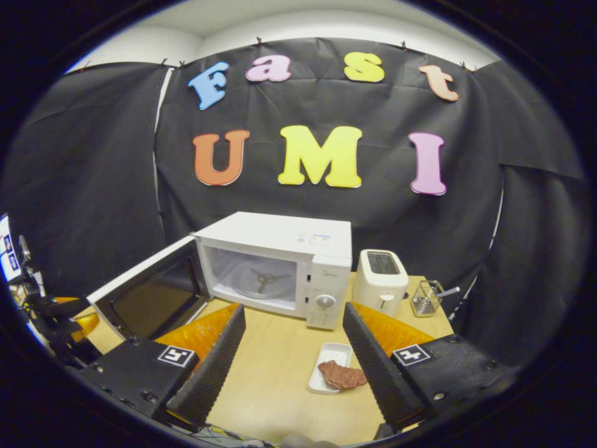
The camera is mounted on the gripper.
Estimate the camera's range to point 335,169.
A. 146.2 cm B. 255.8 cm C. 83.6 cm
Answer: C
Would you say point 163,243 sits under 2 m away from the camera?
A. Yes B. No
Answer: A
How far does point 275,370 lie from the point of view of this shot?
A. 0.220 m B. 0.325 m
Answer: B
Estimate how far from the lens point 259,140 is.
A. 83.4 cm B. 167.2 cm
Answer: A
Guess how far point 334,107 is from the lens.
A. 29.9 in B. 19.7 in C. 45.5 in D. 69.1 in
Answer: A
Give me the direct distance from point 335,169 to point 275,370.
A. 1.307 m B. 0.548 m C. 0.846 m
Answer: C
